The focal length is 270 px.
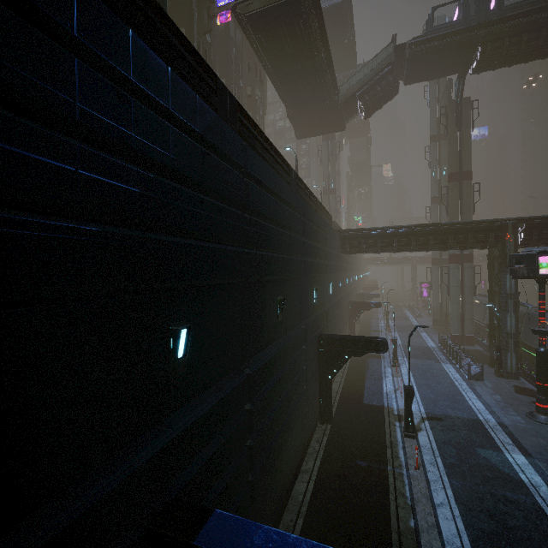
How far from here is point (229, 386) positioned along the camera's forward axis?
6250mm

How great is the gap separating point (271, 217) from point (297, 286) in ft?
14.5

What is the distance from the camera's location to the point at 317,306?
53.6 ft

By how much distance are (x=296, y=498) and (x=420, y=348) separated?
2463cm

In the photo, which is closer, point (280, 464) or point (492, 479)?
point (280, 464)

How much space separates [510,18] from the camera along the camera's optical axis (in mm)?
23547

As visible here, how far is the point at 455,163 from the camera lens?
30.3 meters

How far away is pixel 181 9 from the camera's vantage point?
21000 mm

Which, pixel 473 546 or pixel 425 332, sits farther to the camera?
pixel 425 332

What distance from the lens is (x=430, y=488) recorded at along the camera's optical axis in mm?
10672

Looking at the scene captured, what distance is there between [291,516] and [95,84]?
41.6ft

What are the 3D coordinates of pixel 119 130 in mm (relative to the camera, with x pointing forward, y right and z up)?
(3568, -2013, 1868)

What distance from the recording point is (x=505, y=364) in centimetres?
2100

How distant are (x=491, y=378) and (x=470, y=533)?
16.4m

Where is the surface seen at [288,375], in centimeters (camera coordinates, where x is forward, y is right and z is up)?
(1014, 52, -376)

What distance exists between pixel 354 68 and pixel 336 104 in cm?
2112

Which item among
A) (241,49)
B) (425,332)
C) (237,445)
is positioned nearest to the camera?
(237,445)

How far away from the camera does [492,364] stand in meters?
23.4

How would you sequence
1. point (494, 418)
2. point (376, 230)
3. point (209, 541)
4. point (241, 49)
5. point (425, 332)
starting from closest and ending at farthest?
point (209, 541)
point (494, 418)
point (376, 230)
point (241, 49)
point (425, 332)

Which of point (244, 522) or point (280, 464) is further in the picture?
point (280, 464)

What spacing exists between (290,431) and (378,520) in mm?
3934

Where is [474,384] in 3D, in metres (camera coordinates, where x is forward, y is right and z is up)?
(20.20, 14.81, -8.11)

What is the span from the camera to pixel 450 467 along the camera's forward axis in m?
11.7
